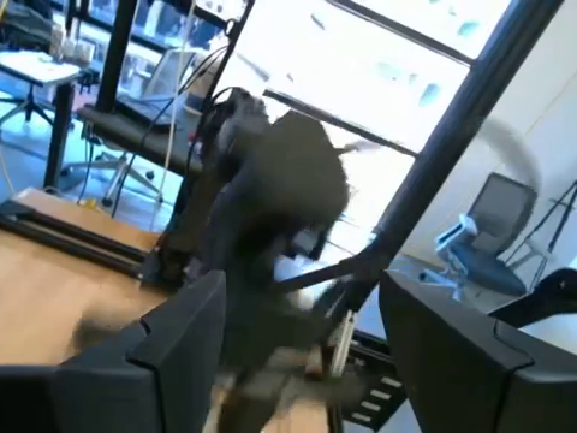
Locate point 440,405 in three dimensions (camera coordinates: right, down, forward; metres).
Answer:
(0.029, 0.036, 0.076)

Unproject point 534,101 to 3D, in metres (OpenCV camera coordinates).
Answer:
(1.870, -0.879, 3.112)

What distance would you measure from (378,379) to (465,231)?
7.584ft

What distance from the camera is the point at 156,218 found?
253.9 cm

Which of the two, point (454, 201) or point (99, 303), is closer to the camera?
point (99, 303)

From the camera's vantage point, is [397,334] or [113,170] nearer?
[397,334]

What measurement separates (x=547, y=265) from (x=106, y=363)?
4154mm

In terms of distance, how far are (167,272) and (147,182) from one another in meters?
2.082

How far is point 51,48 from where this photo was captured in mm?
1958

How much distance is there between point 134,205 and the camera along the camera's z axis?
2548 mm

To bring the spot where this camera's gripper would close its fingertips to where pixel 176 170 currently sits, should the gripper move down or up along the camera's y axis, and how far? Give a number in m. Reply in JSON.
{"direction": "up", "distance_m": 0.147}

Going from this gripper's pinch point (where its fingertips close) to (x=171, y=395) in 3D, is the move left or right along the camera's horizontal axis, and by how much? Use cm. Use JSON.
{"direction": "left", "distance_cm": 2.1}

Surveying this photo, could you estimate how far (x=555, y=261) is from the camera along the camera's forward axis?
141.68 inches

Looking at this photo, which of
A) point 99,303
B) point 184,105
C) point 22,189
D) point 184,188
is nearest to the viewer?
point 99,303

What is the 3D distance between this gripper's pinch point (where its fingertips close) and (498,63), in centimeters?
61.4

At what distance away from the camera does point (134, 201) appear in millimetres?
2591

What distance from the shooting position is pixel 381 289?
0.339ft

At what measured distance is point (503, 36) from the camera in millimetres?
577

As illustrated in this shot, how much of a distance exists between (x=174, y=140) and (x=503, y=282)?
2.604 metres

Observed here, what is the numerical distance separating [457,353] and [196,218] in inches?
25.45

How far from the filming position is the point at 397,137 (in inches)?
142.13

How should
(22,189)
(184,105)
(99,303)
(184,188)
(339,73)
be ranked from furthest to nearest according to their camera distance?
(339,73), (22,189), (184,105), (184,188), (99,303)

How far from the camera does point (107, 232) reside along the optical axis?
848mm

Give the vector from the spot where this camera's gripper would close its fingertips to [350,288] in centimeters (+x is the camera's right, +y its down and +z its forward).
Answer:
(12.0, 12.3, 68.1)

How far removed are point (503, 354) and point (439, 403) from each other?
21mm

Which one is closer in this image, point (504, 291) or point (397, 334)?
point (397, 334)

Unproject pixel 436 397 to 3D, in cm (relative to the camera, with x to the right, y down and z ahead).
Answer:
(2.9, 3.5, 7.7)
